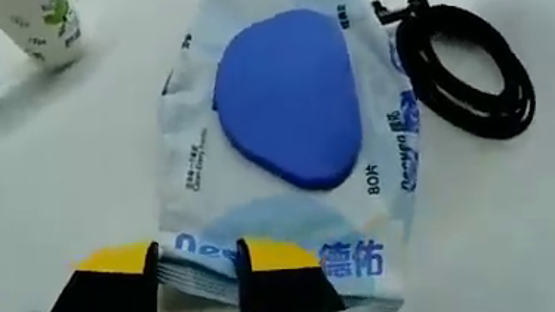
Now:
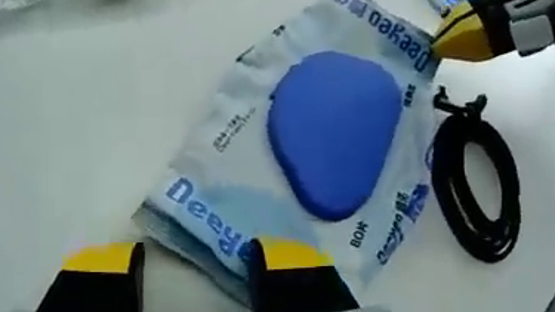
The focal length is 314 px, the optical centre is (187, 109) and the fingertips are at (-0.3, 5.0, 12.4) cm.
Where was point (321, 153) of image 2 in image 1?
[290, 129]
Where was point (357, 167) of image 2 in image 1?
[334, 118]
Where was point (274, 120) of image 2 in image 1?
[228, 128]
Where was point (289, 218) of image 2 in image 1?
[293, 209]
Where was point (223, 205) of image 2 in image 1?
[229, 236]
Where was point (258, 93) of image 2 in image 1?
[200, 113]
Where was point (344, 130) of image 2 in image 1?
[303, 91]
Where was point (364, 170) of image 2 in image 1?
[343, 116]
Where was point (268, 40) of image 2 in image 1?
[182, 56]
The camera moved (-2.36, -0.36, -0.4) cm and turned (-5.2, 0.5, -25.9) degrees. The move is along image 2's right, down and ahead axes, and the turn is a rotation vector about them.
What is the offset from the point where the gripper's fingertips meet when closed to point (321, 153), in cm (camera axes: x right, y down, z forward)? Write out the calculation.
Match in image 1: (290, 129)
Lens distortion: too large to triangulate
Estimated depth ≈ 14.3 cm
Right of the camera ≈ 6.6 cm
Down from the camera ≈ 2.1 cm
From the fingertips = (right, down, depth) − fingertips = (6.6, 2.1, 14.3) − (-0.3, 5.0, 12.4) = (6.9, -2.9, 1.9) cm
Between the fingers? no
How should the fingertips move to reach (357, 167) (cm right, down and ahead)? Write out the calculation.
Match in image 1: (334, 118)
Lens distortion: too large to triangulate
Estimated depth ≈ 14.0 cm
Right of the camera ≈ 8.6 cm
Down from the camera ≈ 2.9 cm
From the fingertips = (right, down, depth) − fingertips = (8.6, 2.9, 14.0) − (-0.3, 5.0, 12.4) = (8.9, -2.1, 1.6) cm
Between the fingers? no
